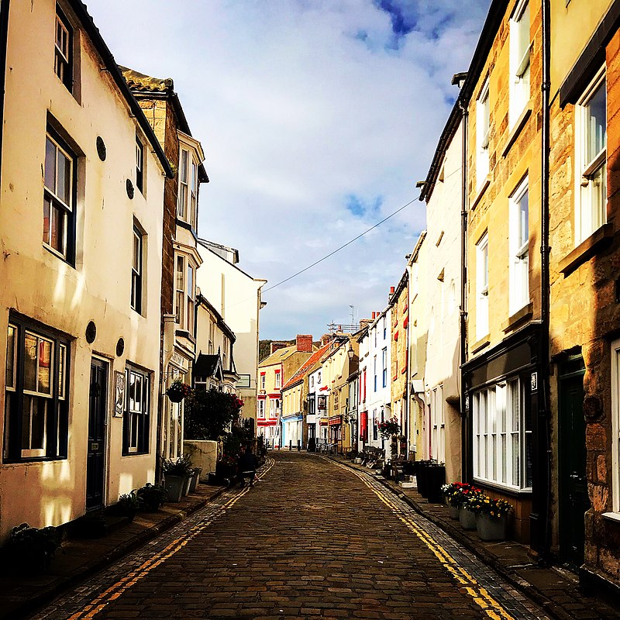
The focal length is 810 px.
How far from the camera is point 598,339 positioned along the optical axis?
8422mm

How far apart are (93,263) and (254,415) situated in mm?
37761

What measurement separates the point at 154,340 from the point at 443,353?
7.40 m

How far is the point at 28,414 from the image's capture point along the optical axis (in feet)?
32.8

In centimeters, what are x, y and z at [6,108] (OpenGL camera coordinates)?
(-331, 220, -881)

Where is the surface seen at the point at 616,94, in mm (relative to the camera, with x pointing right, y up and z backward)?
(3060, 2155, -8062)

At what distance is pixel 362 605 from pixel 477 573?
8.34ft

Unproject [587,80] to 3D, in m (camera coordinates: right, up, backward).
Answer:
(3.16, 2.60, -9.17)

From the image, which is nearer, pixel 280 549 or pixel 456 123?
pixel 280 549

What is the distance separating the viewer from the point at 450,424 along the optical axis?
749 inches

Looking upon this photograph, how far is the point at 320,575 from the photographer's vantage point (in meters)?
9.64

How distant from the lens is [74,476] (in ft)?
38.4

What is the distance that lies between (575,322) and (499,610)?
334 centimetres

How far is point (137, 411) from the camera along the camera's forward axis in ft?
55.6

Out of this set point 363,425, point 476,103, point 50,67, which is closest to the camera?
point 50,67

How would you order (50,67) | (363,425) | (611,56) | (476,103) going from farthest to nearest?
1. (363,425)
2. (476,103)
3. (50,67)
4. (611,56)

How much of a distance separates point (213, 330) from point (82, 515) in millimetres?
23235

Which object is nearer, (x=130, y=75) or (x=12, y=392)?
(x=12, y=392)

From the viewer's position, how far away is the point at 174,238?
21812 millimetres

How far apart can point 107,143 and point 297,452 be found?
5321 cm

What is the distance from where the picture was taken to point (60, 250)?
37.2 ft

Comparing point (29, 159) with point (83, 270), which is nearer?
point (29, 159)

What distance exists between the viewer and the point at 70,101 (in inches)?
447
